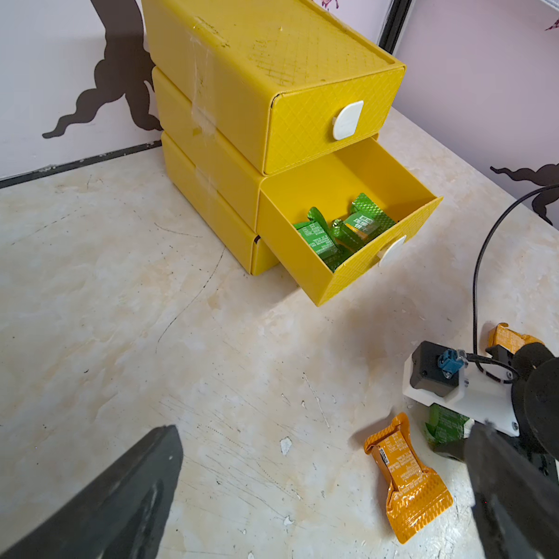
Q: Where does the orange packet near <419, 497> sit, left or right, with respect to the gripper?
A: Right
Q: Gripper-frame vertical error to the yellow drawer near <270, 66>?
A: Up by 0.110 m
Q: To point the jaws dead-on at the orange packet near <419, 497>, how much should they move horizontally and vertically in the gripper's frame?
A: Right by 0.097 m; down by 0.223 m
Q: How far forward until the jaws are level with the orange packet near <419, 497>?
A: 0.107 m
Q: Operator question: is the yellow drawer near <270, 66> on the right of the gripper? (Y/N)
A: N
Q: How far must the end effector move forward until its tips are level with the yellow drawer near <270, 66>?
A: 0.239 m
